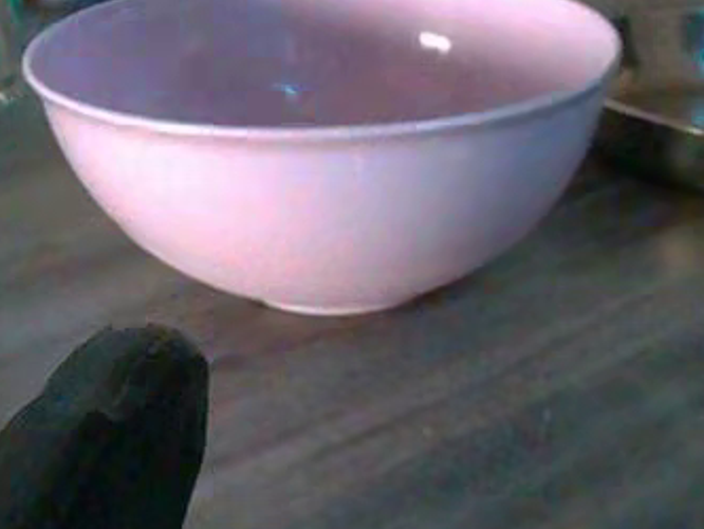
range to the spot at pixel (159, 140): 0.164 m
the spot at pixel (432, 407) to the spot at pixel (159, 140) straight line: 0.075 m
the spot at pixel (106, 322) camera distance: 0.210 m
depth excess of the spot at pixel (9, 149) over the spot at pixel (237, 487): 0.152 m
depth of the spot at pixel (544, 375): 0.181 m
